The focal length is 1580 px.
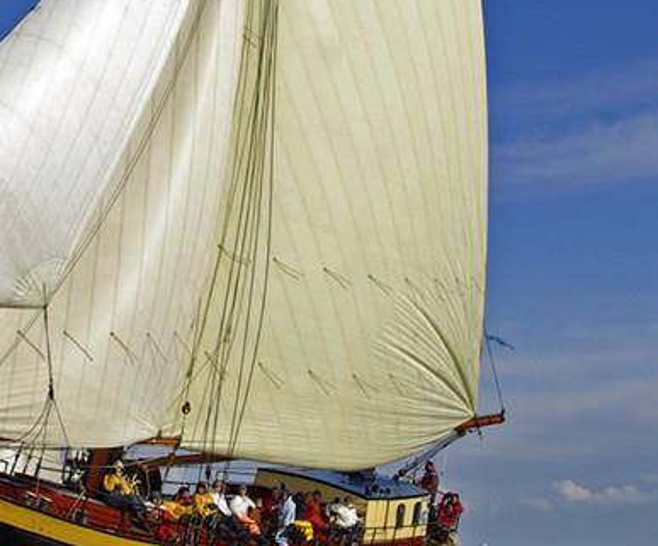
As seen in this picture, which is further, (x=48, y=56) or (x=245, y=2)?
(x=245, y=2)

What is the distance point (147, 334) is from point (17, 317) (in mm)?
3213

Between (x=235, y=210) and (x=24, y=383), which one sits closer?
(x=24, y=383)

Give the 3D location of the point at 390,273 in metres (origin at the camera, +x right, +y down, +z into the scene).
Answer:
(1.65, -0.01, 42.96)

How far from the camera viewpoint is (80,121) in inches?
1224

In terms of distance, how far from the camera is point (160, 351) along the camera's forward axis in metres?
36.6

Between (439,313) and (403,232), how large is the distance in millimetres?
2826

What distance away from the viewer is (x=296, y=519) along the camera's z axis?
131ft

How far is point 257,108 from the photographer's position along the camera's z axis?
40.7 meters

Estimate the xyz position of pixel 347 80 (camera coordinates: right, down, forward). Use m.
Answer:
(0.50, -5.09, 41.69)

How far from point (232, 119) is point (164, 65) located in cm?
488

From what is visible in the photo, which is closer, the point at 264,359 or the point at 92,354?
the point at 92,354

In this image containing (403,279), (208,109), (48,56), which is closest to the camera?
(48,56)

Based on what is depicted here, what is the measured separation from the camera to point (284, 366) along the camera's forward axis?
41.6 m

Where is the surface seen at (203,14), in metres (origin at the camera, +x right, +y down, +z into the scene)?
(-2.94, -6.05, 36.57)

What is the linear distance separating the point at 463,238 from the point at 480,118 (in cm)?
349

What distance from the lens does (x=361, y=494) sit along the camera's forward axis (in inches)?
1670

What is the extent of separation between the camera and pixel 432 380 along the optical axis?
44.9 meters

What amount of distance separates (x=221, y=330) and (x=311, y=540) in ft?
18.8

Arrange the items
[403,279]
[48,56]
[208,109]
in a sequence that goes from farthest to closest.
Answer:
[403,279] > [208,109] > [48,56]

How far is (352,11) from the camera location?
41.8 metres

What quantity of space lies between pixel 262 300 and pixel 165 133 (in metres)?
7.04

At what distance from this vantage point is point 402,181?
4299 cm
